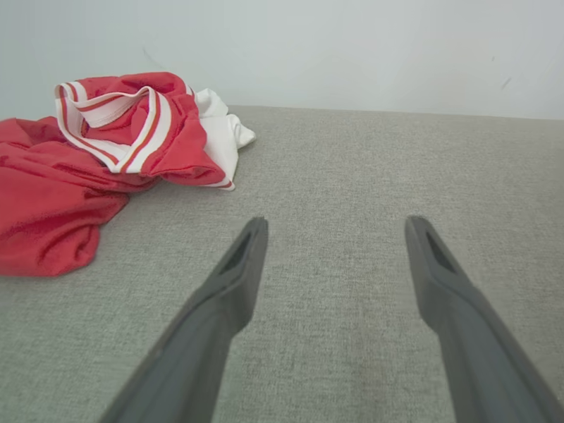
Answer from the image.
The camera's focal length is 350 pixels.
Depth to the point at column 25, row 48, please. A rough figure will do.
roughly 617 millimetres
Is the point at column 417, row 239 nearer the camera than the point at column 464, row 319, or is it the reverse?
the point at column 464, row 319
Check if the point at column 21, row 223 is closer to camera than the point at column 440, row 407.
nope
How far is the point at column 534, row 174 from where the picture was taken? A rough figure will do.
roughly 258 millimetres
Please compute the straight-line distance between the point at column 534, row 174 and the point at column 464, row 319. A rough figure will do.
roughly 266 millimetres
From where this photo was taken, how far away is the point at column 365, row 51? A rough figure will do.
roughly 527 millimetres
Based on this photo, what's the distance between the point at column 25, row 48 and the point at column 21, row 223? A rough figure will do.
roughly 570 millimetres
